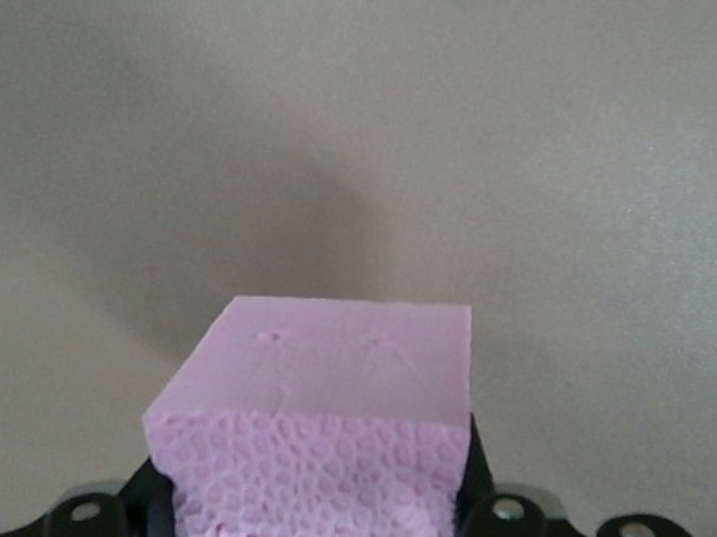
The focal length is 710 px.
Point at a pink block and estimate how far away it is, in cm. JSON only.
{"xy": [310, 430], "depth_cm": 12.3}
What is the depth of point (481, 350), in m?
0.238
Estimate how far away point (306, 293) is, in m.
0.237
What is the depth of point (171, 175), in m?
0.232
